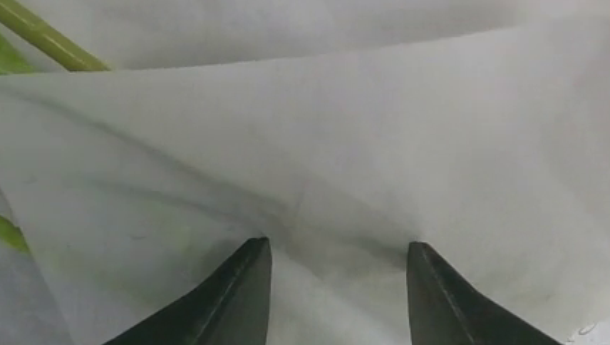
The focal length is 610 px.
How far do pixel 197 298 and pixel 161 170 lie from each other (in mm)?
44

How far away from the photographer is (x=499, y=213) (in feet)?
0.548

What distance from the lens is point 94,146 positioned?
0.441ft

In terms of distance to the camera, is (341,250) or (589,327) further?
(589,327)

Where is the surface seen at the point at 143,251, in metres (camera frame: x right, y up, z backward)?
(-0.038, -0.019, -0.148)

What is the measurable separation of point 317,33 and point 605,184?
9.9 centimetres

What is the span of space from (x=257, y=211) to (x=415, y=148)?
0.140ft

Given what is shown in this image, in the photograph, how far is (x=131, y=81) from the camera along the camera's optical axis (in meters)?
0.130

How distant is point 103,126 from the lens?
0.435 ft

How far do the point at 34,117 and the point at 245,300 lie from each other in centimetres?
5.9

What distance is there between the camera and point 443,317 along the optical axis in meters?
0.095

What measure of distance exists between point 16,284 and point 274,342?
0.064 meters

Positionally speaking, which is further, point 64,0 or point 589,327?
point 589,327

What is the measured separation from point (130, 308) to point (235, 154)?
0.147ft

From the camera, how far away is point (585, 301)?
0.621 feet

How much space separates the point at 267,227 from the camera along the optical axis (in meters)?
0.155

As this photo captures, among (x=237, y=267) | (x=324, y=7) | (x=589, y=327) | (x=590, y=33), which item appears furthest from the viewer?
(x=589, y=327)

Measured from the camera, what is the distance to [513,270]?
0.175 meters

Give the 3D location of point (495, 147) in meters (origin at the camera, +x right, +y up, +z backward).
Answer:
(0.051, 0.007, -0.161)

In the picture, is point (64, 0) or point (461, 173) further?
point (461, 173)

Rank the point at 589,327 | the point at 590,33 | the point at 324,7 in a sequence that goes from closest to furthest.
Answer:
the point at 324,7, the point at 590,33, the point at 589,327

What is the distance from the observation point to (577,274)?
7.22 inches

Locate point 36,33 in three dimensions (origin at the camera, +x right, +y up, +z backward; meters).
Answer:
(-0.053, 0.028, -0.125)
